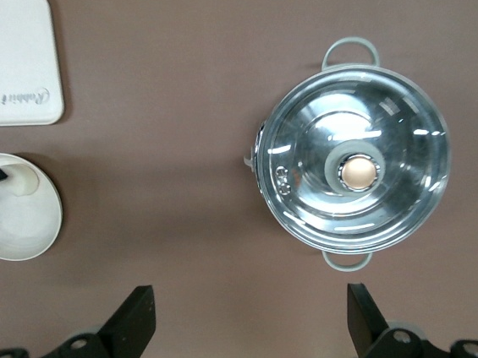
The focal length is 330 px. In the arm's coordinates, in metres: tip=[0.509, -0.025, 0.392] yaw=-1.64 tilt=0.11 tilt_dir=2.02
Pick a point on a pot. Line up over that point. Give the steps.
Pot: pixel (350, 159)
Going straight down, the gripper lands at: (282, 176)
Offset right in the picture ≈ 0.081 m
Offset up in the picture ≈ 0.037 m
Picture right, in the arm's axes = (cos(yaw), sin(yaw)) = (cos(-1.64), sin(-1.64)) = (-0.069, -0.998)
Picture up, in the arm's axes = (-sin(yaw), cos(yaw)) = (0.998, -0.069)
Move = offset right × picture right + offset up × picture up = 0.081 × (-0.069, -0.998) + 0.037 × (0.998, -0.069) = (0.031, -0.083) m
Goal = tip + move = (0.509, -0.025) + (0.031, -0.083) = (0.540, -0.108) m
Length of the move = √(0.031² + (-0.083)²) = 0.089 m
Lined up before the move (within 0.02 m)? 0.089 ≥ 0.02, so no
